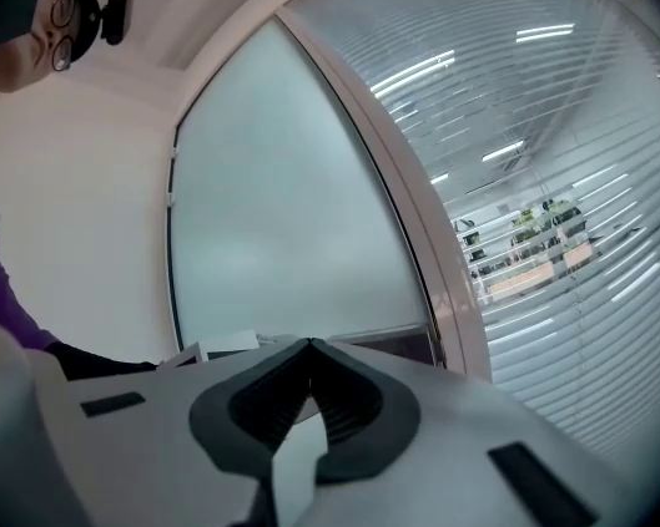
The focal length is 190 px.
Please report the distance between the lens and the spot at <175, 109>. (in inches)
The depth is 31.0 inches.
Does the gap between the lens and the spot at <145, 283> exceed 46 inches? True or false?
False
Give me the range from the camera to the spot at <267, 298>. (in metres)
Roughly 0.382 metres from the viewpoint.
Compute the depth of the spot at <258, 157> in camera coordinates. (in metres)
0.409 metres from the camera.
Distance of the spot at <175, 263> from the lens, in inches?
Around 25.6 inches.
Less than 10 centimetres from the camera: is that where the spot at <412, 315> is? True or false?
False
